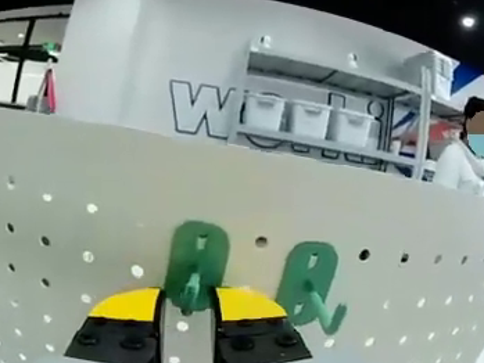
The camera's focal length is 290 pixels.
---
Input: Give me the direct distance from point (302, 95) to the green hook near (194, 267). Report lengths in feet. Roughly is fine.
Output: Around 9 ft, point to point.
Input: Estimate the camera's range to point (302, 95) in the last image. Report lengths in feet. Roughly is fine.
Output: I'd estimate 8 ft.
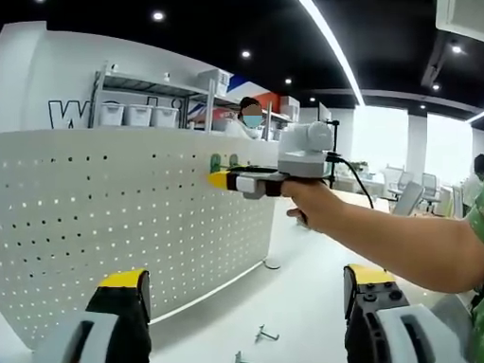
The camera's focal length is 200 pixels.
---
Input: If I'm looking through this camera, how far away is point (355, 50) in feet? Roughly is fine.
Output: 8 ft, roughly.
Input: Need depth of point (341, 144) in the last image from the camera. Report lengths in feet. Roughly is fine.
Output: 18 ft, roughly.
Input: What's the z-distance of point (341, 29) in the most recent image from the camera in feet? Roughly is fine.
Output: The depth is 7 ft.
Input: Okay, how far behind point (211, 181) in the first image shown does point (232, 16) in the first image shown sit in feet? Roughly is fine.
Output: Just about 7 ft.
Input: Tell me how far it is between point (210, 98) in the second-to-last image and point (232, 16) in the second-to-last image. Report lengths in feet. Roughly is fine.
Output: 3 ft or so.
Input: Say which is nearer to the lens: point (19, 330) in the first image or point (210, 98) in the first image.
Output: Point (19, 330) in the first image is closer to the camera.
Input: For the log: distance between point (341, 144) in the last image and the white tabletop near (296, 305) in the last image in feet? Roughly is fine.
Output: 20 ft
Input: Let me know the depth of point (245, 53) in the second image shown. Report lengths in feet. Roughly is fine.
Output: Point (245, 53) in the second image shown sits about 10 ft away.
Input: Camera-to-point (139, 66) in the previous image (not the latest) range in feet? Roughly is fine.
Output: That's 8 ft.
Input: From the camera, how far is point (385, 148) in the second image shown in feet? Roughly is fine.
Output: Estimated at 15 ft.
